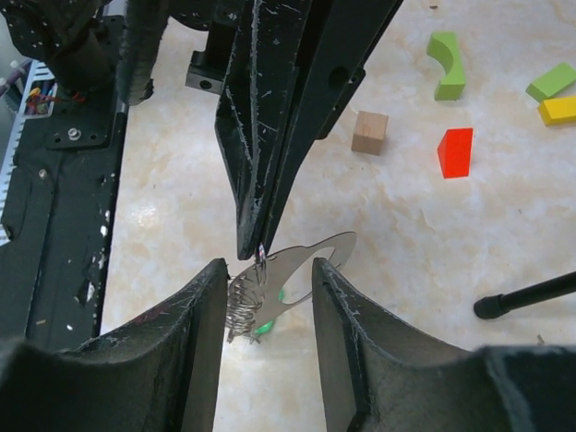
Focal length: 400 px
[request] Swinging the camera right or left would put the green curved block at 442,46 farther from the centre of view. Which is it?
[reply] Left.
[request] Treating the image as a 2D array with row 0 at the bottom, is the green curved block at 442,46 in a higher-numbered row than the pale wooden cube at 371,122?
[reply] Yes.
